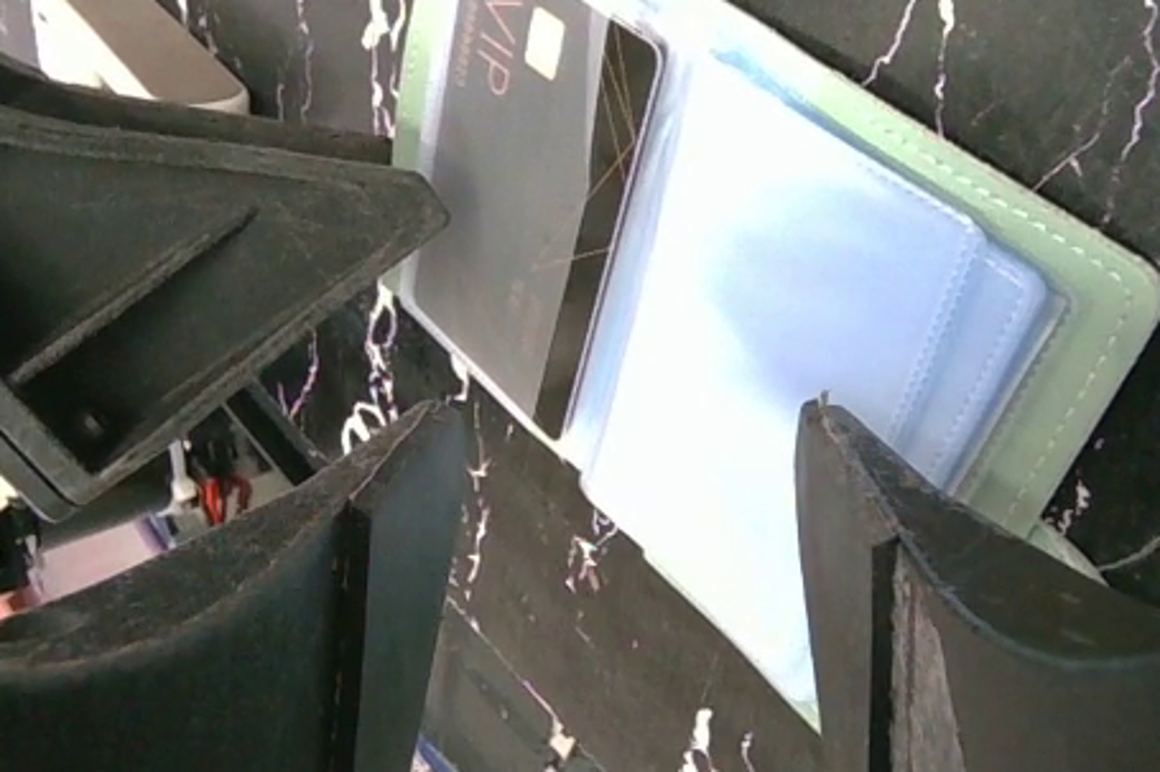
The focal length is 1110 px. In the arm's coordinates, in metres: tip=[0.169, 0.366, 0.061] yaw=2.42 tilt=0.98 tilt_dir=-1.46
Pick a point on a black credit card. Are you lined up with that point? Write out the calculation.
Black credit card: at (546, 67)
Going straight down, the gripper lands at: (800, 365)
Gap right in the image ≈ -0.064 m
Gap up in the image ≈ 0.042 m
Image right, in the arm's axes = (cos(yaw), sin(yaw)) = (cos(2.42), sin(2.42)) = (-0.751, 0.661)
Image up, in the arm's axes = (-sin(yaw), cos(yaw)) = (-0.661, -0.751)
Move = gap right · image right + gap up · image up = -0.064 · (-0.751, 0.661) + 0.042 · (-0.661, -0.751) = (0.020, -0.074) m
New position = tip + move = (0.169, 0.366) + (0.020, -0.074) = (0.189, 0.292) m
Distance to move = √(0.020² + (-0.074)²) = 0.077 m
Lined up (within 0.02 m)? 0.077 ≥ 0.02, so no
